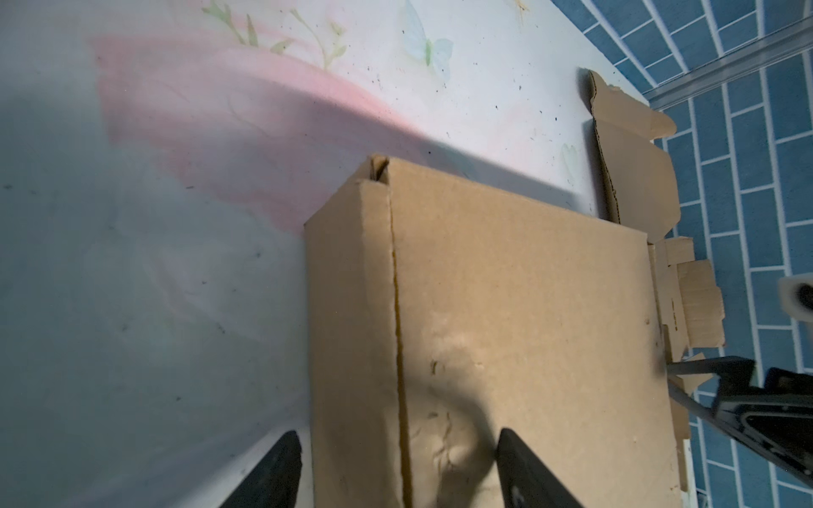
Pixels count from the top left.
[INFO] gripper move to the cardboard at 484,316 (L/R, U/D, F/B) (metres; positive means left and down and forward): [-0.032, -0.032, +0.021]
